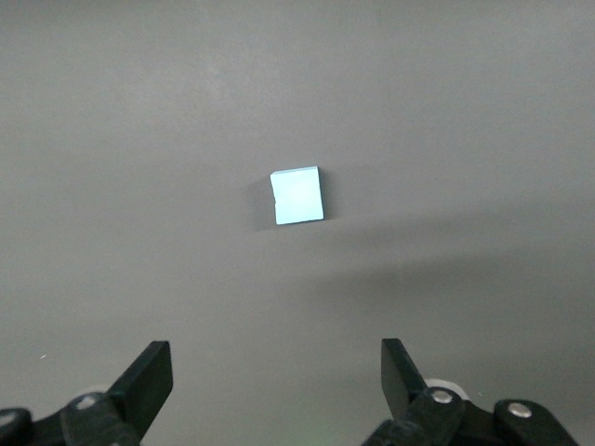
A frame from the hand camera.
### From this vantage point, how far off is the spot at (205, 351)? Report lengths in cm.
55.4 centimetres

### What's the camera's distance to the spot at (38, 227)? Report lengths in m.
0.515 metres

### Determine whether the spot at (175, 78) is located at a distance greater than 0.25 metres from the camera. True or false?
True

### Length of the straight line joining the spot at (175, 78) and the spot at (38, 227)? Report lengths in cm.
29.4 centimetres

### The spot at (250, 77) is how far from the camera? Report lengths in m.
0.462 metres

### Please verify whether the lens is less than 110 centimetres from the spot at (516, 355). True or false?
True

